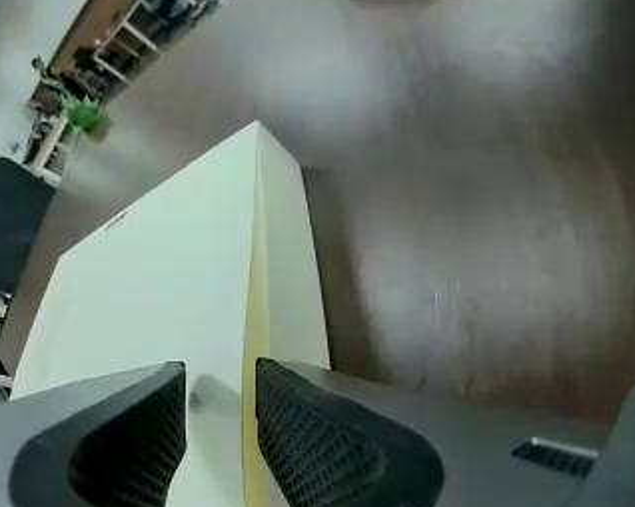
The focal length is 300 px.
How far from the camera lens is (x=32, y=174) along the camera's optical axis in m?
0.787

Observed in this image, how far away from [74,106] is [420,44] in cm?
95.7

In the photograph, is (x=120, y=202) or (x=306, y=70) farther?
(x=120, y=202)

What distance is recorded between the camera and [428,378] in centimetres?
17.0

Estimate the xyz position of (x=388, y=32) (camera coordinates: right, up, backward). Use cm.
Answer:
(8.5, 21.6, -26.9)

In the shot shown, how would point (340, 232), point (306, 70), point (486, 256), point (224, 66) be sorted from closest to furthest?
point (486, 256), point (340, 232), point (306, 70), point (224, 66)

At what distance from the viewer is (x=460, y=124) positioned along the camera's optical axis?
0.689 feet

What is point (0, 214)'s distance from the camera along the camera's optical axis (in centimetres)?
68.1

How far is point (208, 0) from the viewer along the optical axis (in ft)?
9.623

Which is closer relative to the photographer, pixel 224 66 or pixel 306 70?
pixel 306 70

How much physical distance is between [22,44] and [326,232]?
6846 millimetres

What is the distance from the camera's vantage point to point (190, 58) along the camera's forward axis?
1.601ft

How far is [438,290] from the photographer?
0.184 meters

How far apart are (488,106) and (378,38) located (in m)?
0.143

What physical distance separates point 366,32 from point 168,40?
15.081 feet

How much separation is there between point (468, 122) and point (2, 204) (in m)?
1.310

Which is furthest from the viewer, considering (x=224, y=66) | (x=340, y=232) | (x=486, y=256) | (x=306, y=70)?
(x=224, y=66)

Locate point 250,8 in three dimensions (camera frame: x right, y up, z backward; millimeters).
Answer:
(-95, 455, -449)

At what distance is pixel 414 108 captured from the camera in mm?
230

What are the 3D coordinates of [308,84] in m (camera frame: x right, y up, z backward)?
(-0.001, 0.177, -0.296)

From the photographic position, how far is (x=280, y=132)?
0.289 meters

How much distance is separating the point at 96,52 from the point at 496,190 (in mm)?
5954

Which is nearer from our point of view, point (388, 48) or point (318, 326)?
point (318, 326)
